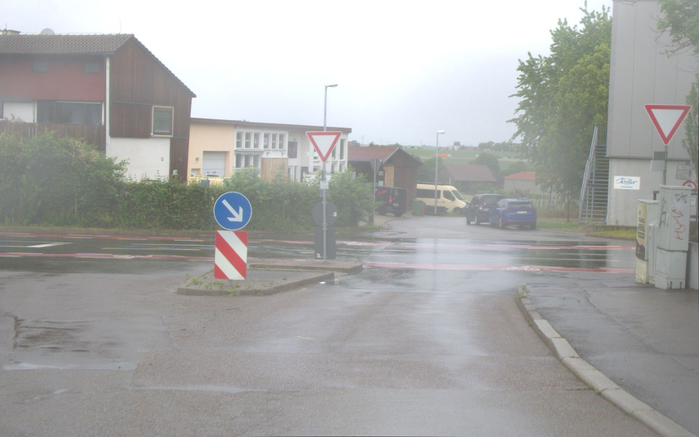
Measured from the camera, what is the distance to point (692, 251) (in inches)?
742

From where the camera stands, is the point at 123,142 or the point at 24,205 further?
the point at 123,142

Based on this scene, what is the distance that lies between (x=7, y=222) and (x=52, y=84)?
12.8 m

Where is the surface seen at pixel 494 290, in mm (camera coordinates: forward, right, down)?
(21301, 2508, 1287)

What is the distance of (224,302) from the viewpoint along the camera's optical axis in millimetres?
17075

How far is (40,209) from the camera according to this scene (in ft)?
158

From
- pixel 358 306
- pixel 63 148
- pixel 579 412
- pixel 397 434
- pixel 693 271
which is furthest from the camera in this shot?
pixel 63 148

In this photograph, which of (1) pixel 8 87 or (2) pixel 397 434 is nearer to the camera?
(2) pixel 397 434

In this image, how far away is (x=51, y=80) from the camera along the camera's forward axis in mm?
58641

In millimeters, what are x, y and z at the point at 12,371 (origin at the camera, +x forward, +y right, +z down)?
(10576, -2839, 1329)

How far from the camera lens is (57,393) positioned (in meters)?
9.45

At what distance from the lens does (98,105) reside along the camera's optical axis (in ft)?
191

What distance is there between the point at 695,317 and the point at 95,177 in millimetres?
35988

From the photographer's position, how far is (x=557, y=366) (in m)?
11.5

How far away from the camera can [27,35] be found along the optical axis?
59.6m

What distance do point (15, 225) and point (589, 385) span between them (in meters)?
38.9

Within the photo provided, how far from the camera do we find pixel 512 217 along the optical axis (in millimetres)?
61388

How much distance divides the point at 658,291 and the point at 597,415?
1000 centimetres

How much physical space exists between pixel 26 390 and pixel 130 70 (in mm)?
48142

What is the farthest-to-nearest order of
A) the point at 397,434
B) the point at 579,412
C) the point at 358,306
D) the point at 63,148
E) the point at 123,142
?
1. the point at 123,142
2. the point at 63,148
3. the point at 358,306
4. the point at 579,412
5. the point at 397,434

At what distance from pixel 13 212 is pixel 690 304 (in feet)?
119

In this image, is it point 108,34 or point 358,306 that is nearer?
point 358,306

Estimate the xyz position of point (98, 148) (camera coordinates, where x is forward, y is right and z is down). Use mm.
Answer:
(48420, -9669, -2513)
